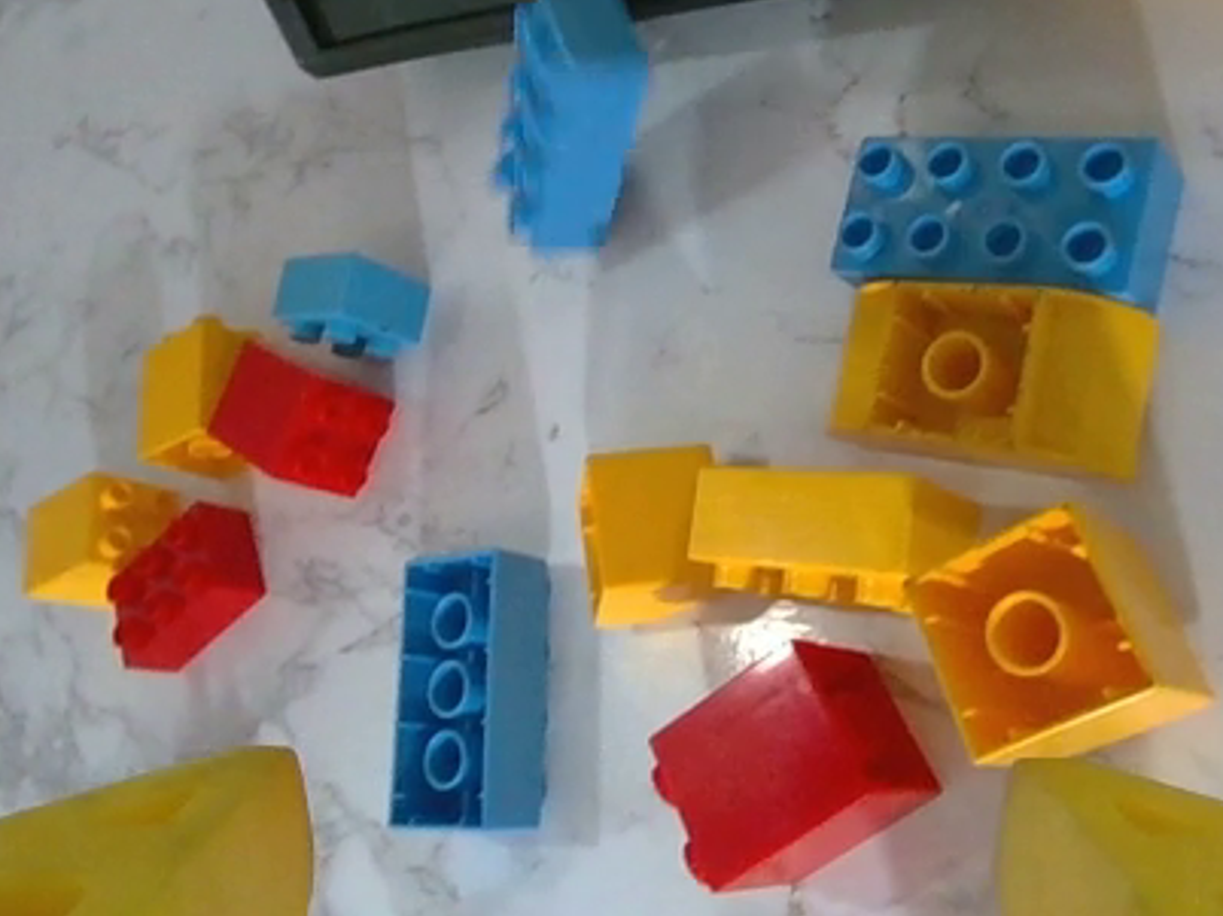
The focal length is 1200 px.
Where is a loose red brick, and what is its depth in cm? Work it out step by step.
Pixel: (789, 765)
Edges: (685, 828), (902, 698)
Span in the image = √((902 − 685)² + (828 − 698)²) = 253 px
Physical span ≈ 5.0 cm
Depth = focal length × physical span / span in the image = 1200 × 5.0 / 253 = 23.7 cm
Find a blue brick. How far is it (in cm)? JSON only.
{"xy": [573, 114], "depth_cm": 28.1}
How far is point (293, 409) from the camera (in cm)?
33.3
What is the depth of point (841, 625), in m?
0.252
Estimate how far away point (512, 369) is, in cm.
33.2
